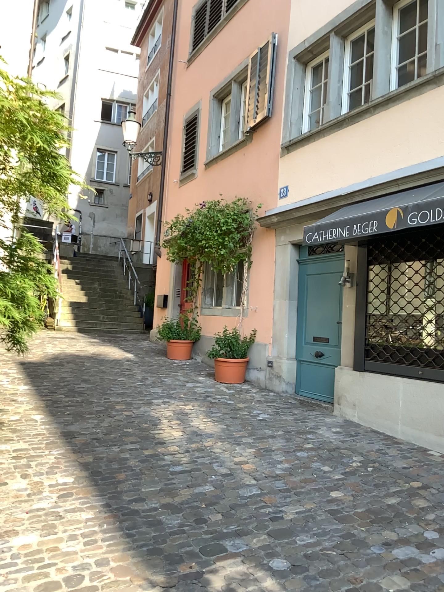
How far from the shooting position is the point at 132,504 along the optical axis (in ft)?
9.95

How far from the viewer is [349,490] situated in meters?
3.41

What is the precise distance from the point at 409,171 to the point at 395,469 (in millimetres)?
2759

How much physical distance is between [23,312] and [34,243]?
0.49m

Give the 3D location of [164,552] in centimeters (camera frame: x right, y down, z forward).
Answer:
(-30, 133, 253)

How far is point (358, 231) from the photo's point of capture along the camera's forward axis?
177 inches

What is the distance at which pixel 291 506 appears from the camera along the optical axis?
312 cm

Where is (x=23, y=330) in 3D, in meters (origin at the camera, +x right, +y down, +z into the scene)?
(-1.05, 0.19, 2.57)

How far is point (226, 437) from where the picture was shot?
443 centimetres

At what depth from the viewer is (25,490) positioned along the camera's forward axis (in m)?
3.16

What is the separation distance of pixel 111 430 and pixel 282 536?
214cm

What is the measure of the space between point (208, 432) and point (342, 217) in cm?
245

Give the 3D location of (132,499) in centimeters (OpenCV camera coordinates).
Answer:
(-57, 129, 310)

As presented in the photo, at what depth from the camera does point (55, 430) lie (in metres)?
4.35

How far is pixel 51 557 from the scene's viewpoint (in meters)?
2.42

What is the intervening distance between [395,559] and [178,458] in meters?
1.81

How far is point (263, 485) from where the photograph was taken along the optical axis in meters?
3.41
